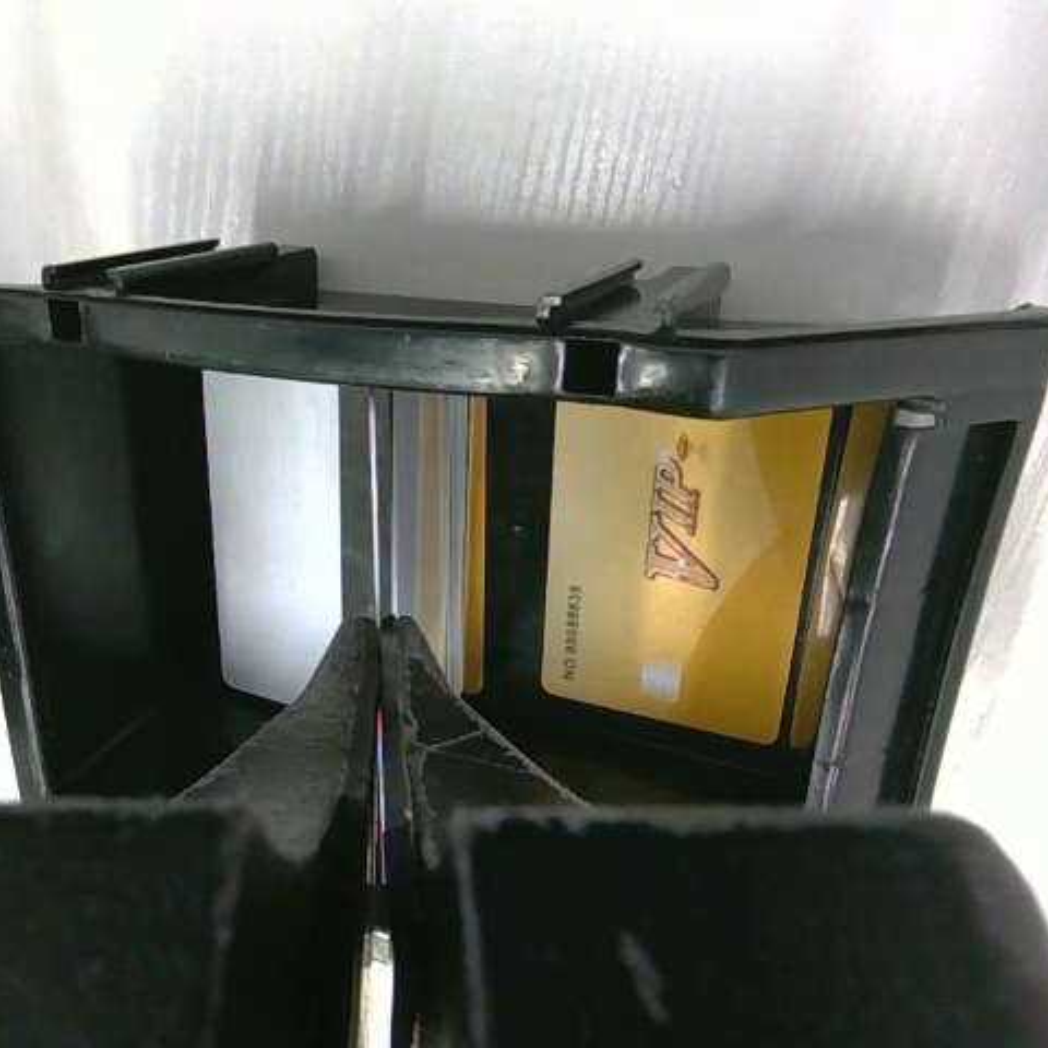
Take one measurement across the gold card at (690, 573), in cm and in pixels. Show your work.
Physical size ≈ 5.1 cm
Edge pixels: (549, 570), (806, 576)
Apparent size = √((806 − 549)² + (576 − 570)²) = 257 px
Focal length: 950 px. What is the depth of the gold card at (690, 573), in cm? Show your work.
Depth = focal length × physical size / apparent size = 950 × 5.1 / 257 = 18.9 cm
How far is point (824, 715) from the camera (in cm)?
15.6
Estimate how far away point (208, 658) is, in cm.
24.8
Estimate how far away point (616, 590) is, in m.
0.20
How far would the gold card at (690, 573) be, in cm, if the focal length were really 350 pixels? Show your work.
Depth = focal length × physical size / apparent size = 350 × 5.1 / 257 = 6.9 cm
